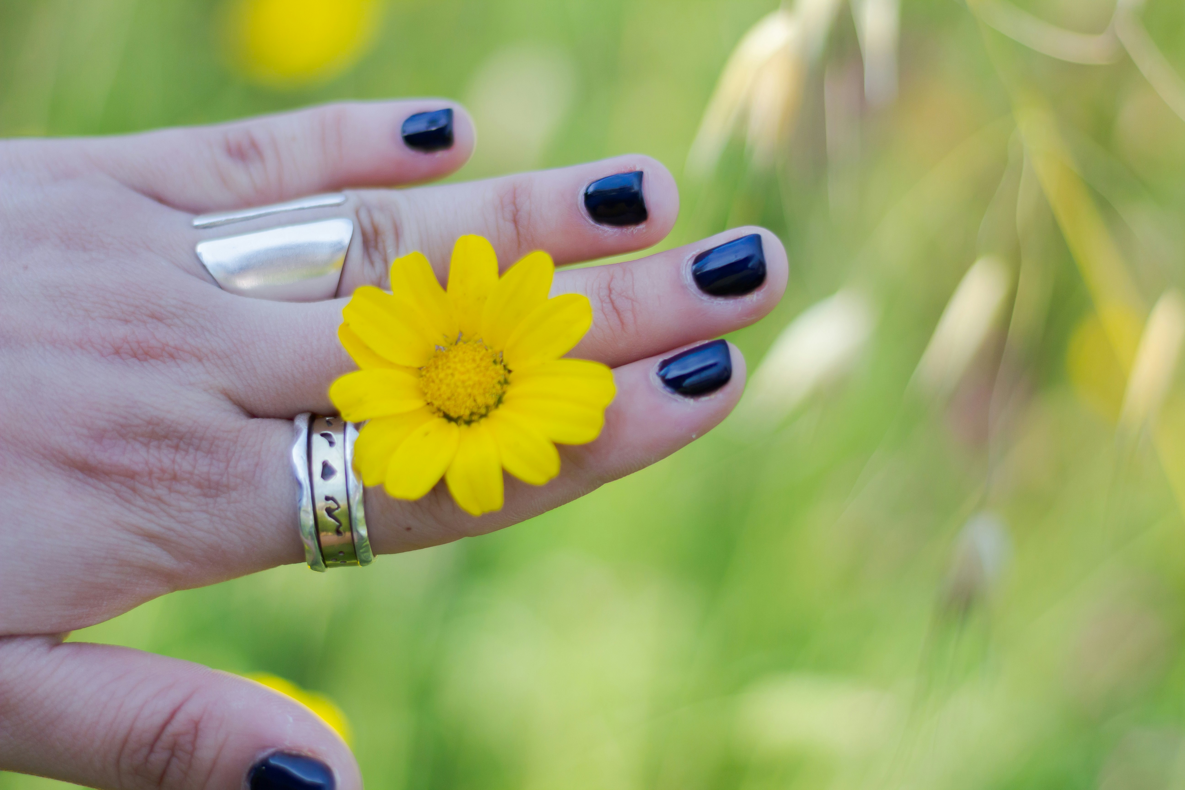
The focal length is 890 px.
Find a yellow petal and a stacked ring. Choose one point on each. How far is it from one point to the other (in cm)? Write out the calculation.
Yellow petal: pixel (557, 418), depth ≈ 11.1 cm
Stacked ring: pixel (329, 493), depth ≈ 12.3 cm
Offset in the image plane ≈ 3.4 cm
Depth offset = 12.3 - 11.1 = 1.2 cm
Total distance = √(offset in the image plane² + depth offset²) = √(3.4² + 1.2²) = 3.6 cm
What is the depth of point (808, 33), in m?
0.142
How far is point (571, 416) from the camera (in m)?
0.111
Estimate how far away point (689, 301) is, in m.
0.131
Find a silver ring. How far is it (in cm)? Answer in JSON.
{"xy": [278, 251], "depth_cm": 14.1}
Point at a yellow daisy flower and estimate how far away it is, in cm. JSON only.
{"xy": [467, 376], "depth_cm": 11.9}
